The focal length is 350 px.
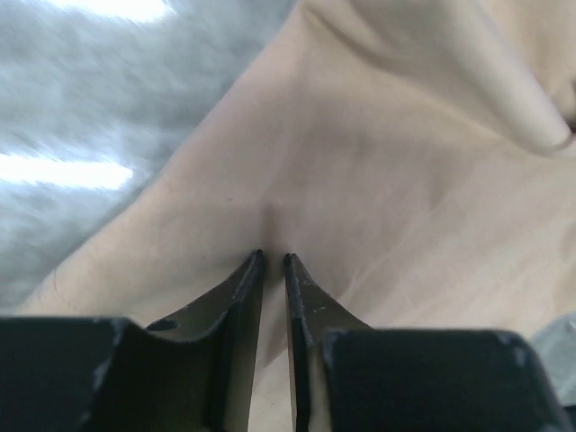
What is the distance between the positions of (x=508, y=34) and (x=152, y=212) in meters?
0.16

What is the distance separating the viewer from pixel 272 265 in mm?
153

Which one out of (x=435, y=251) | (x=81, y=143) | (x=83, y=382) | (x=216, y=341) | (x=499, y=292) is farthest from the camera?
(x=499, y=292)

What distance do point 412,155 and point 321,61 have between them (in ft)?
0.18

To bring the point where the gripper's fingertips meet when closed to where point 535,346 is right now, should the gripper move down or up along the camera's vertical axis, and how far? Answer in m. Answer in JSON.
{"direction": "down", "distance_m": 0.066}

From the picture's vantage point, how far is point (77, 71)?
0.11 meters

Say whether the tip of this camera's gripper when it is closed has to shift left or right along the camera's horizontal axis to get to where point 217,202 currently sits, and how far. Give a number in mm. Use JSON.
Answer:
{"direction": "left", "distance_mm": 21}

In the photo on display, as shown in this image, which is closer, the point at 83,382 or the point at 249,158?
the point at 83,382

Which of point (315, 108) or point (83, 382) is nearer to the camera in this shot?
point (83, 382)

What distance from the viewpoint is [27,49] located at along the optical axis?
106mm

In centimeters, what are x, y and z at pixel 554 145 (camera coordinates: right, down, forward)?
(12.4, -3.4, 16.1)

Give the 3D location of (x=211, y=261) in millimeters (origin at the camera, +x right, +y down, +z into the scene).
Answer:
(-31, 17, 143)

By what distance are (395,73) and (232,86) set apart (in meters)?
0.06

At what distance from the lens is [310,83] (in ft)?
0.43

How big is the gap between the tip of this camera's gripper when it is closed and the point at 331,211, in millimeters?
33

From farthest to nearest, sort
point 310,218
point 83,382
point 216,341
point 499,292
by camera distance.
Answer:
point 499,292
point 310,218
point 216,341
point 83,382

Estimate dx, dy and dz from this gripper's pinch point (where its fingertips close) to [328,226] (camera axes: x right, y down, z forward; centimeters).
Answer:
(2.4, -1.4, 0.4)

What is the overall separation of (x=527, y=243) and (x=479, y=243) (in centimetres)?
3.2

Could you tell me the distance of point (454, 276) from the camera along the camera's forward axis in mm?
182

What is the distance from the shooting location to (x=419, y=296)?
17.9cm

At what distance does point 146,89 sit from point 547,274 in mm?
225

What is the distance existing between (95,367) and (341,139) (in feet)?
0.41

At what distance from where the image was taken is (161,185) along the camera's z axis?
0.13m

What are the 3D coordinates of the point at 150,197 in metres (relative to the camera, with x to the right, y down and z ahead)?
(-0.050, -0.008, 0.130)

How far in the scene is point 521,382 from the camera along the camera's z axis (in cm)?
3.0

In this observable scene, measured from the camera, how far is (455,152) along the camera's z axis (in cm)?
15.7

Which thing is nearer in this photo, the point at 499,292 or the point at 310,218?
the point at 310,218
